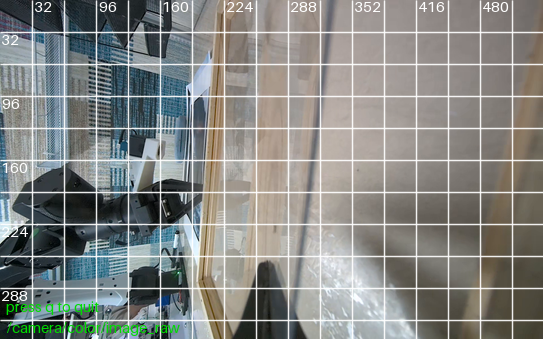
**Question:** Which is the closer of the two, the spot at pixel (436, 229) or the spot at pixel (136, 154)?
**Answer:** The spot at pixel (436, 229).

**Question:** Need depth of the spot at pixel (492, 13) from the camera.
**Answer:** 2.4 inches.

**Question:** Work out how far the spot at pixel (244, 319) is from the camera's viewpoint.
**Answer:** 2.5 inches.

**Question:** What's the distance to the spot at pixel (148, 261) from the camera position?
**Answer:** 33.9 inches.

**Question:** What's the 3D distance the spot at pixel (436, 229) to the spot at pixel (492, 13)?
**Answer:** 2.7 inches.

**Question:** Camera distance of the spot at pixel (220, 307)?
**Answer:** 10.9 inches.

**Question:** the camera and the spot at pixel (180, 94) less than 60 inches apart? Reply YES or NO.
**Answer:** YES.

